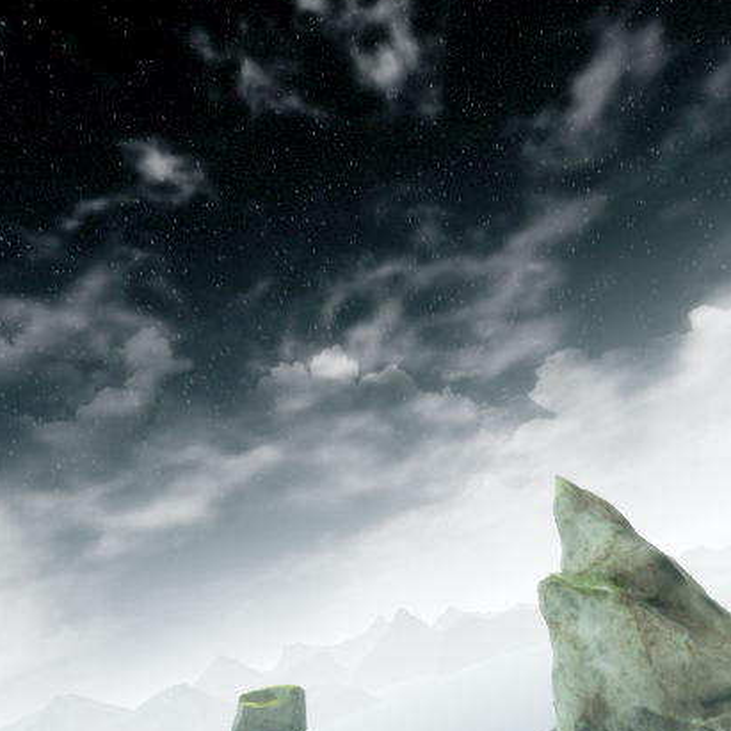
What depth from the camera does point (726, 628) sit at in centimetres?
3204

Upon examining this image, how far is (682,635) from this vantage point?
31.6m

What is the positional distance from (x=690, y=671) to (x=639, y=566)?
640 centimetres

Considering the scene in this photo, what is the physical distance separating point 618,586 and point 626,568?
1.28 metres

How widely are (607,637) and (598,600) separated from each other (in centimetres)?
222

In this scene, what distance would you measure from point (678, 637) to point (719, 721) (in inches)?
173

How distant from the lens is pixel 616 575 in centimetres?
3526

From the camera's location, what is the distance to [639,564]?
3496 centimetres

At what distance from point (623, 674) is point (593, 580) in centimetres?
571

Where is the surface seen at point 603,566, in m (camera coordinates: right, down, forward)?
(15.98, 14.18, 35.84)

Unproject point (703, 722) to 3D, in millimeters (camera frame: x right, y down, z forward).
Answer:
(18850, 20527, 29122)

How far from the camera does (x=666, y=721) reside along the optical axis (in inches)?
1176

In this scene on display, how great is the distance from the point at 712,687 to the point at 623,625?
543cm

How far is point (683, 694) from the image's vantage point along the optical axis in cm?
3008

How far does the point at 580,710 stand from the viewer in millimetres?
32277

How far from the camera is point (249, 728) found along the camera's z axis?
56311 millimetres

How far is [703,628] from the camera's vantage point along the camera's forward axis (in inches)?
1273

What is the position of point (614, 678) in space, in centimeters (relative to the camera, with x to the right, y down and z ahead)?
(1503, 1947, 3202)
